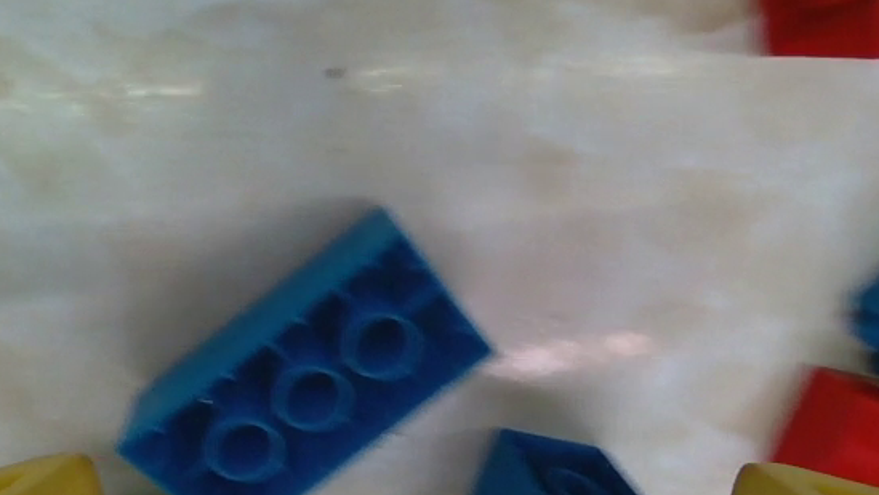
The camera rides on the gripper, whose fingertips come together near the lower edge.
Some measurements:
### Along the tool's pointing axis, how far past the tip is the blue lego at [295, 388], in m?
In the gripper's forward direction, the gap from the tips to the blue lego at [295, 388] measures 0.028 m.

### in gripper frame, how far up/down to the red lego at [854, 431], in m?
In the end effector's frame, the vertical correction needed to align with the red lego at [854, 431] is 0.036 m down.

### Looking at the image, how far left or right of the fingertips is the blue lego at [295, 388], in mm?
Compared with the fingertips, the blue lego at [295, 388] sits off to the side by 23 mm left.

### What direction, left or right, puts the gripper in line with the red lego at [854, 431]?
With the gripper as reference, the red lego at [854, 431] sits to the right.

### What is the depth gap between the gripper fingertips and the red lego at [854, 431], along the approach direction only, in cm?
In the pointing direction, the distance still to close between the jaws and the red lego at [854, 431] is 5.4 cm.

